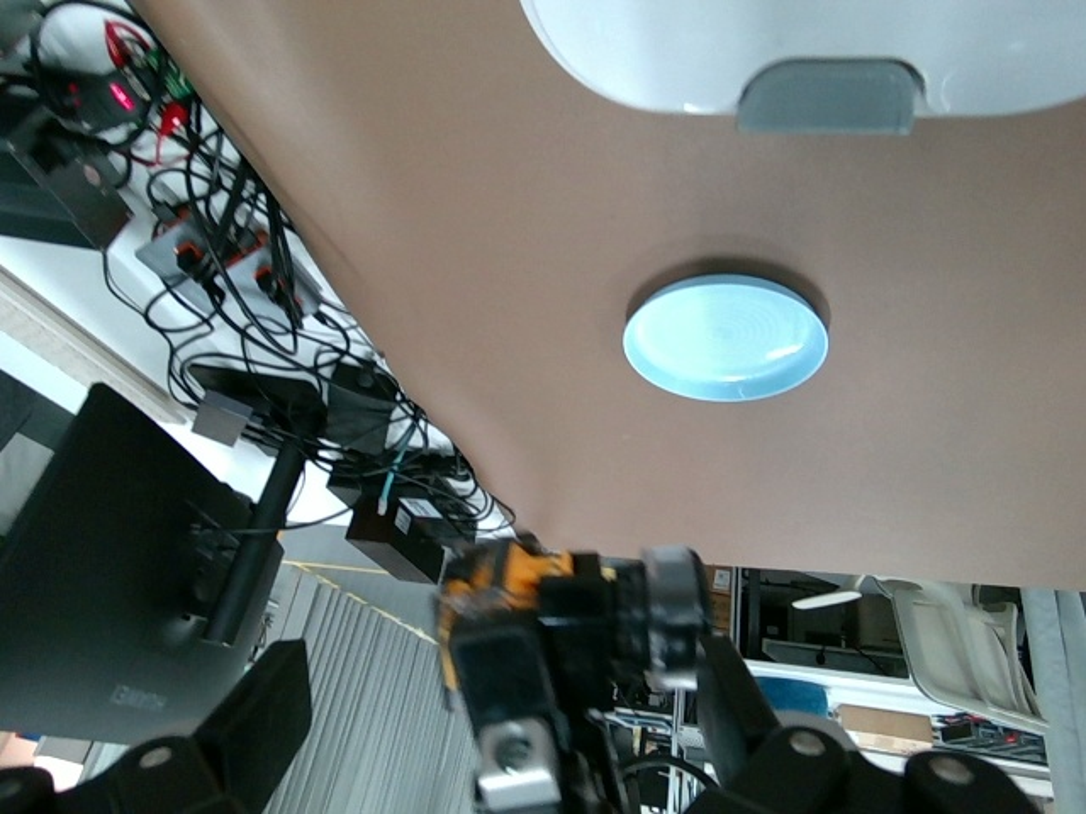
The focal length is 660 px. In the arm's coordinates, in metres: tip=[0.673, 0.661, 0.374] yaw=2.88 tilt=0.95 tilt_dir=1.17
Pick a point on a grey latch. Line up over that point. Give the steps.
Grey latch: at (828, 94)
Where the gripper would land: above the picture
Offset right in the picture ≈ 0.079 m
Offset up in the picture ≈ 0.019 m (as if seen from straight overhead; perspective puts the point's pixel below the landing spot)
Picture right, in the arm's axes = (cos(yaw), sin(yaw)) = (cos(2.88), sin(2.88)) = (-0.966, 0.259)
Picture up, in the arm's axes = (-sin(yaw), cos(yaw)) = (-0.259, -0.966)
Move = offset right · picture right + offset up · picture up = 0.079 · (-0.966, 0.259) + 0.019 · (-0.259, -0.966) = (-0.081, 0.002) m
Goal = tip + move = (0.673, 0.661) + (-0.081, 0.002) = (0.592, 0.663) m
Length of the move = √((-0.081)² + 0.002²) = 0.081 m
Lined up before the move (within 0.02 m)? 0.081 ≥ 0.02, so no
